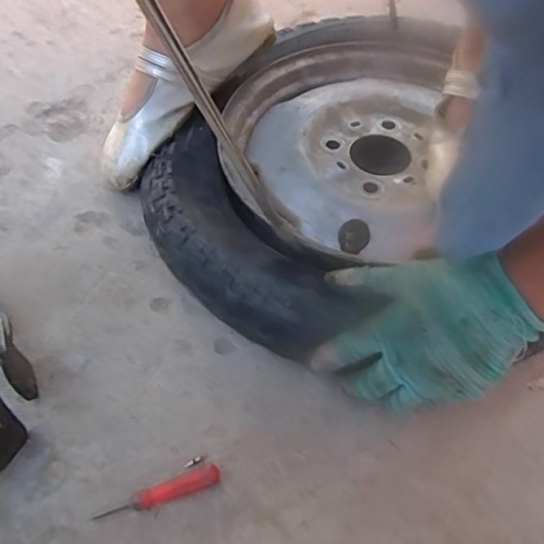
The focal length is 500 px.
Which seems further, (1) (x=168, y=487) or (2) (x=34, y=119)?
(2) (x=34, y=119)

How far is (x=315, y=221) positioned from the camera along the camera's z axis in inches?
18.11

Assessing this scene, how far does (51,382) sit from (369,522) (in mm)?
273

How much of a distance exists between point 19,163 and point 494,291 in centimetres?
51.2

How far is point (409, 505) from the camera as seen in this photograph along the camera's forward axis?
36.4 centimetres

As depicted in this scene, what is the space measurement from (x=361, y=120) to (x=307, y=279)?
0.235m

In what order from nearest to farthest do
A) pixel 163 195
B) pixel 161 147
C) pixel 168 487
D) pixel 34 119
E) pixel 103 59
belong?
pixel 168 487
pixel 163 195
pixel 161 147
pixel 34 119
pixel 103 59

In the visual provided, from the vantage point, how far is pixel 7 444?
37.4 cm

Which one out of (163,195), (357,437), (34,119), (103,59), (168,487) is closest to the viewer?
(168,487)

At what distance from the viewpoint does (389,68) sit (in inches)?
23.96

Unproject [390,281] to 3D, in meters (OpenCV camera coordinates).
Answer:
(0.087, 0.007, 0.369)

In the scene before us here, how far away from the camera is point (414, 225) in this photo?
453 mm

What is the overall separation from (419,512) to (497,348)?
0.433 ft

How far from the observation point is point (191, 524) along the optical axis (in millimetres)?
357

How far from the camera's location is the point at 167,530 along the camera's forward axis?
0.355 meters

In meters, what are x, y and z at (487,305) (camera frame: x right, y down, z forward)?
(0.142, 0.022, 0.332)

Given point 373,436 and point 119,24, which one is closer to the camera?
point 373,436

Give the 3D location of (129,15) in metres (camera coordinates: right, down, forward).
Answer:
(-0.215, -0.389, 0.763)

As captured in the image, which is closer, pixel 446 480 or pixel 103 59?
pixel 446 480

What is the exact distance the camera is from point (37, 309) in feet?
1.512

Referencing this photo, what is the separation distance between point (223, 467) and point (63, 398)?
0.470 feet

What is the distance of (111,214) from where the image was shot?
21.06 inches

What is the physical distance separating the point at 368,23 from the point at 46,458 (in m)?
0.570
